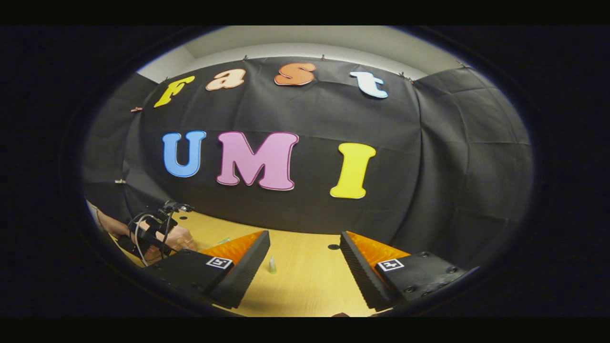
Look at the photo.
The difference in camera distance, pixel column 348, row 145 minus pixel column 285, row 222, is -13.5 cm.
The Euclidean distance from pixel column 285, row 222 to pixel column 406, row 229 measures 67.0 cm.
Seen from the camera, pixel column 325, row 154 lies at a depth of 56.7 cm.
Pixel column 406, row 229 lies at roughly 60.4 cm from the camera.
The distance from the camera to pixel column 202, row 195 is 65.6 cm.
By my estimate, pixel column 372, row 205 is 62.6 cm from the camera.
